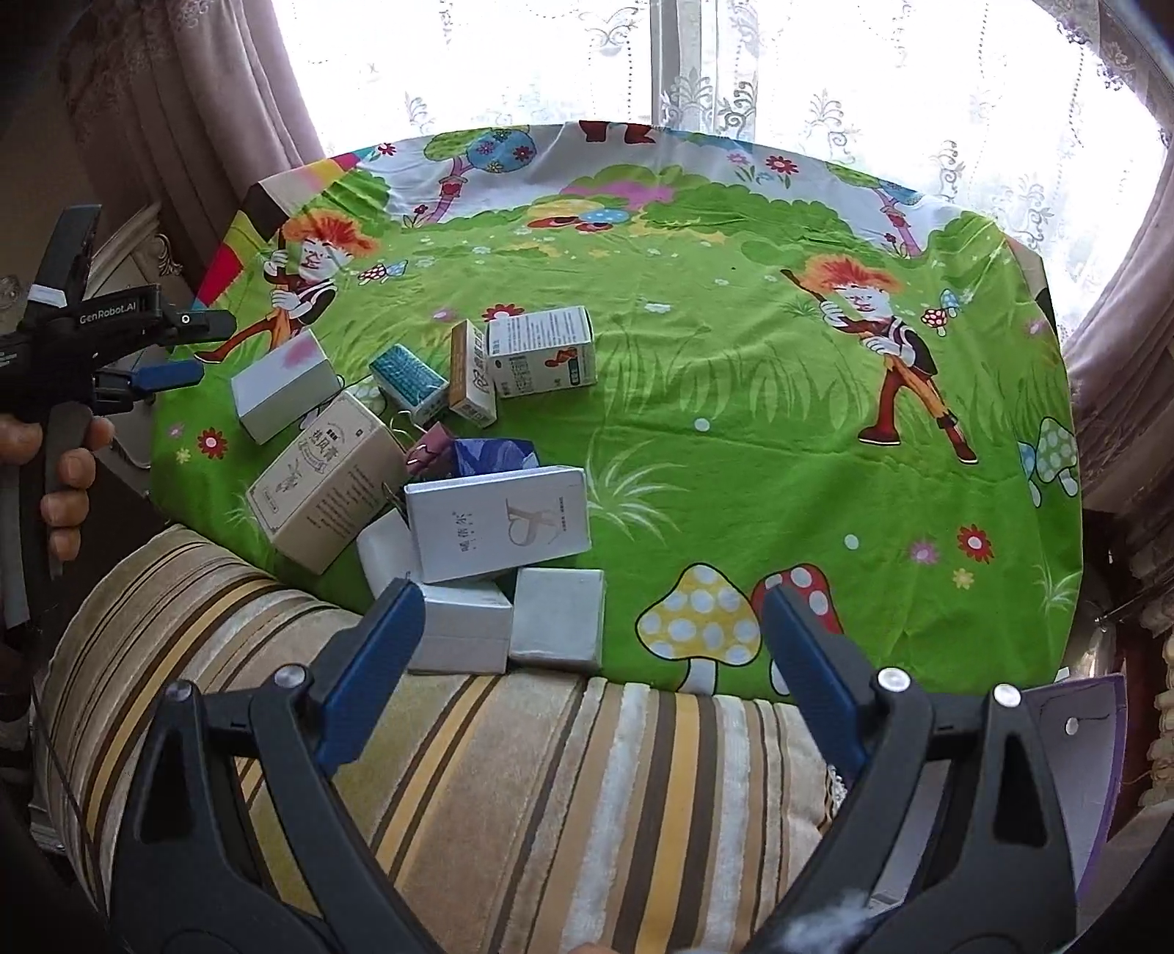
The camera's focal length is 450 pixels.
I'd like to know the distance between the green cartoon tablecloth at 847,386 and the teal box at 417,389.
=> Approximately 12.2 inches
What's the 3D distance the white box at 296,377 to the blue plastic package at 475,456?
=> Approximately 7.1 inches
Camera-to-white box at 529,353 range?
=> Approximately 10.9 inches
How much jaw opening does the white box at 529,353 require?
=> Approximately 2.6 inches
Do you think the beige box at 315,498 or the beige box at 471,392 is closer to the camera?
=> The beige box at 315,498
